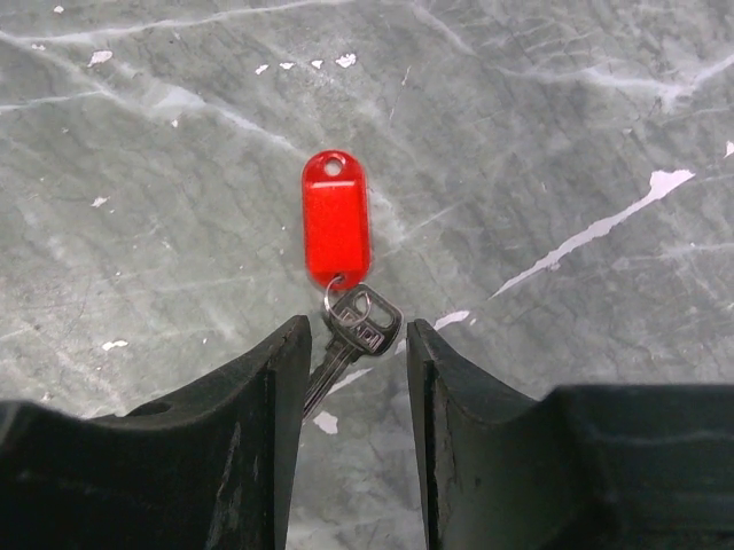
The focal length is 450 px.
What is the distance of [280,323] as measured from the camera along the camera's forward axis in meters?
0.15

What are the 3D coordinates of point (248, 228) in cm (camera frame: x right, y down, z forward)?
(-4.3, -1.5, 15.4)

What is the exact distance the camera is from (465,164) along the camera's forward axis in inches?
6.61

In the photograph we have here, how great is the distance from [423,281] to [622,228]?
8.4cm

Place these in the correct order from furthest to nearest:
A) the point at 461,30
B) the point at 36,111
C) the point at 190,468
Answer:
the point at 461,30, the point at 36,111, the point at 190,468

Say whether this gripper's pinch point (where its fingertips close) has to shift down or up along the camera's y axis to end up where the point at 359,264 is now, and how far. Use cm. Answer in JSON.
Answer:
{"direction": "up", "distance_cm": 1.9}

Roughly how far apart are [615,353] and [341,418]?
0.11m

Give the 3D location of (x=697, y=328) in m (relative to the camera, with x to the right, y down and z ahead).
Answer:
(0.131, 0.023, 0.181)

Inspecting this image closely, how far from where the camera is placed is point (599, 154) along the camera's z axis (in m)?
0.18

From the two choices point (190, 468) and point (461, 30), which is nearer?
point (190, 468)

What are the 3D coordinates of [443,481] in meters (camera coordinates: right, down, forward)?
(0.011, 0.034, 0.073)

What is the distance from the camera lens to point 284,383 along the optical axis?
109mm

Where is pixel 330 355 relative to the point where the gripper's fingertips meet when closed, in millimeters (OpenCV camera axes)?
(-12, 12, 6)

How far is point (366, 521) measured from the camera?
155 mm

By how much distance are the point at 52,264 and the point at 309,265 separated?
8.2cm

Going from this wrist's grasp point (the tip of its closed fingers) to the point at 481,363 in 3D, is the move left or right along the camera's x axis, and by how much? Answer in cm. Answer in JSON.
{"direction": "right", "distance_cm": 4.2}

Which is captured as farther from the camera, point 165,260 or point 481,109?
point 481,109

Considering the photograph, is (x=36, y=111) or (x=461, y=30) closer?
(x=36, y=111)

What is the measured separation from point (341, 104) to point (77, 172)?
3.57 inches

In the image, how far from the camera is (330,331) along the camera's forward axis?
156 mm

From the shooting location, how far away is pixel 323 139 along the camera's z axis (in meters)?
0.16

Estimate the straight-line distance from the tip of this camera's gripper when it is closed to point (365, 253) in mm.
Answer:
24

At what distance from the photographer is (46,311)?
14.2 cm

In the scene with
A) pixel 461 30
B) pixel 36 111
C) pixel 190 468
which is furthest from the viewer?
pixel 461 30

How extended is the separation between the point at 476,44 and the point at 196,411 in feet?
0.53

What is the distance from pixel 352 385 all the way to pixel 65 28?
153mm

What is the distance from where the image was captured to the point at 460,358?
105 mm
